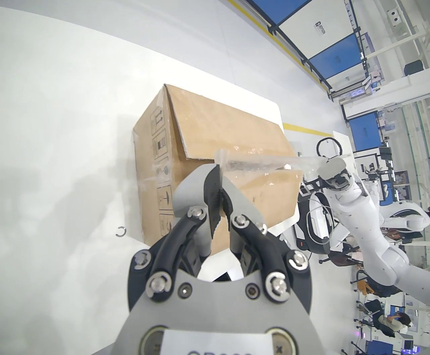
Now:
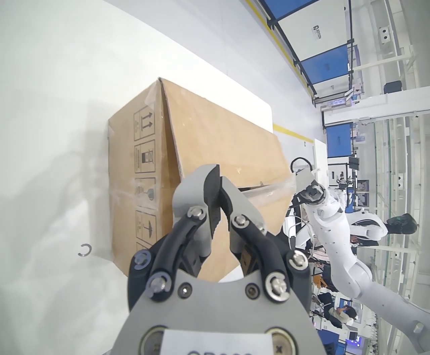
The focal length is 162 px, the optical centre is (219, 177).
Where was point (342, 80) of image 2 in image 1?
[357, 69]
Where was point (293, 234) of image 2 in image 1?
[325, 234]
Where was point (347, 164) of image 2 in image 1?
[377, 155]
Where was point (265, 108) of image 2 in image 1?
[272, 105]
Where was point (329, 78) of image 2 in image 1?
[342, 70]
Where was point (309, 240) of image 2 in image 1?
[345, 241]
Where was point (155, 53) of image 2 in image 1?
[164, 73]
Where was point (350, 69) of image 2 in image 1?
[363, 57]
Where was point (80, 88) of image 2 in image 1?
[111, 107]
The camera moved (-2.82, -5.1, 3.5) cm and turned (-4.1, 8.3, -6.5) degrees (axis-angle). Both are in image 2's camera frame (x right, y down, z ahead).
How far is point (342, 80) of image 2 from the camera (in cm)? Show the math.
Same point in image 1: (357, 69)
Lens distortion: too large to triangulate
Depth ~ 409.4 cm
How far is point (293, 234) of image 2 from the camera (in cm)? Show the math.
Same point in image 1: (325, 234)
Lens distortion: small
Corrected for the turn = (325, 234) rotated by (4.1, -8.3, 6.5) degrees = (287, 227)
Parallax in y = 227 - 234 = -7 px, too small to triangulate
Depth ~ 194.3 cm
